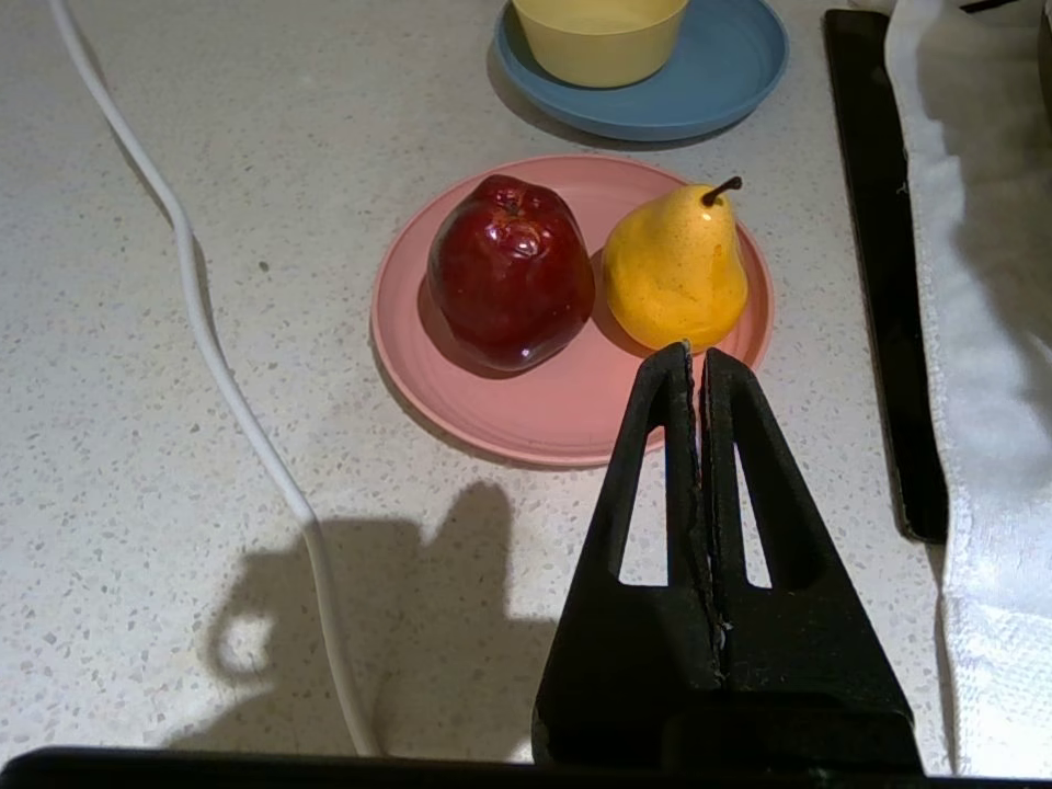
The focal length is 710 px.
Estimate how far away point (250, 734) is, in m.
0.260
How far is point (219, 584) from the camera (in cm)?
28.9
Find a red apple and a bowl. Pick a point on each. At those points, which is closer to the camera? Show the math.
Red apple: pixel (511, 281), depth ≈ 29.0 cm
Bowl: pixel (598, 39), depth ≈ 43.8 cm
Compare the depths: 29.0 < 43.8
Closer: red apple
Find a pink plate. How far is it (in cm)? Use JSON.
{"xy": [540, 414], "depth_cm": 33.4}
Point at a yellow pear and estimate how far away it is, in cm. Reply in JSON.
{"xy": [672, 264], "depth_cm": 31.0}
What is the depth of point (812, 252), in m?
0.418
